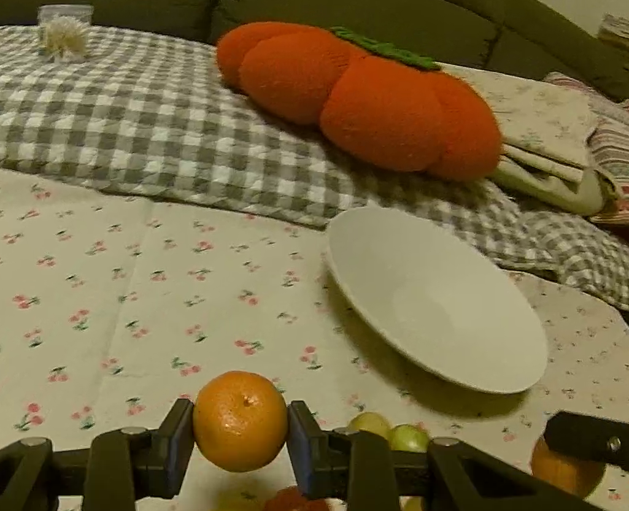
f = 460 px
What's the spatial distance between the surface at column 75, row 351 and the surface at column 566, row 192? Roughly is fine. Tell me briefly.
Straight line: 70 centimeters.

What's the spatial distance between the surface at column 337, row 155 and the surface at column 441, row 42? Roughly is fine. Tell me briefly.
Straight line: 59 centimeters.

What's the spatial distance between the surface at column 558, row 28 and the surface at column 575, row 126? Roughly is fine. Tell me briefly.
Straight line: 49 centimeters.

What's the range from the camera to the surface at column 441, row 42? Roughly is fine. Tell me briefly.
Looks like 87 centimeters.

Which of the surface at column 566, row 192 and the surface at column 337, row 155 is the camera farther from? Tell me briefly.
The surface at column 566, row 192, by depth.

